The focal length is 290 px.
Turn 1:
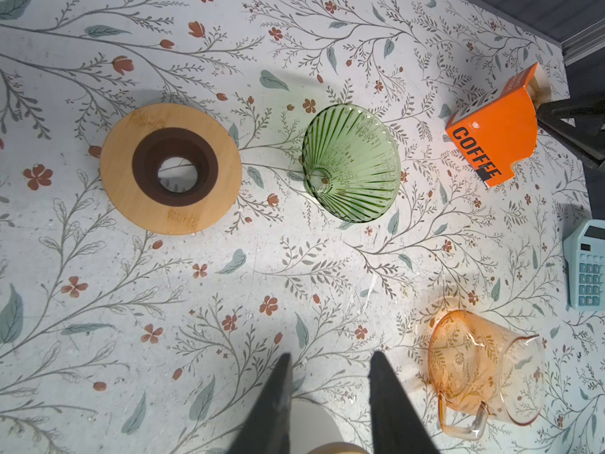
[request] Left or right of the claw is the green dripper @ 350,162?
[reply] Horizontally, the green dripper @ 350,162 is offset from the gripper to the right.
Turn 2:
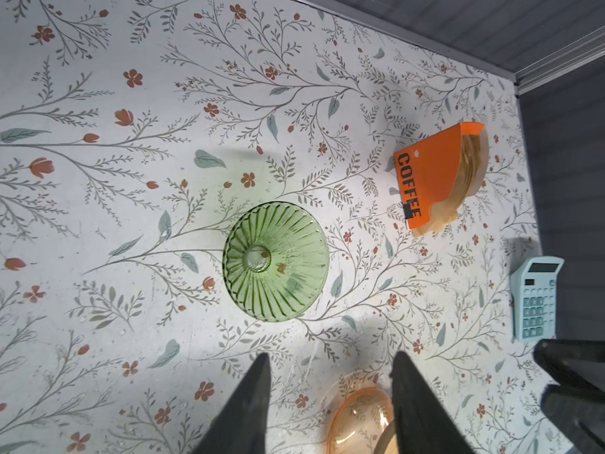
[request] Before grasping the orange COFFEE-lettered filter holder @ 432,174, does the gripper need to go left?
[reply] No.
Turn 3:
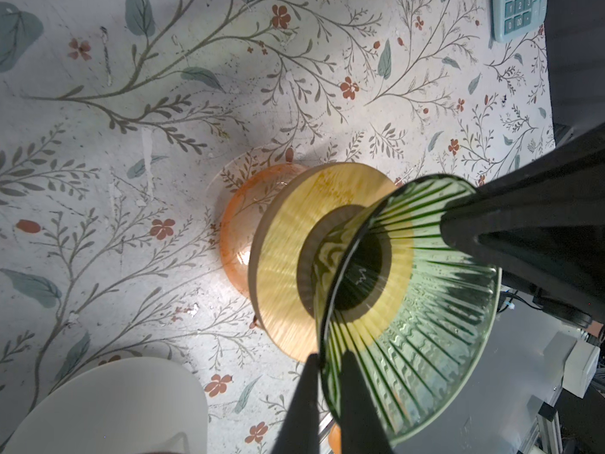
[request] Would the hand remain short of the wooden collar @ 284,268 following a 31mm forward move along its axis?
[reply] Yes.
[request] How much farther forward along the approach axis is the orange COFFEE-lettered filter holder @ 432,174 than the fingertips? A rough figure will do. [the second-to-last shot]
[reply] Ignoring sideways offset, the orange COFFEE-lettered filter holder @ 432,174 is ahead of the fingertips along the gripper's axis by 297mm.
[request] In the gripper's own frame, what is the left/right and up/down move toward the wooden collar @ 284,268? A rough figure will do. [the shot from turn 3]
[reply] Lining the jaws up with the wooden collar @ 284,268 requires a translation of 20mm to the left and 4mm up.
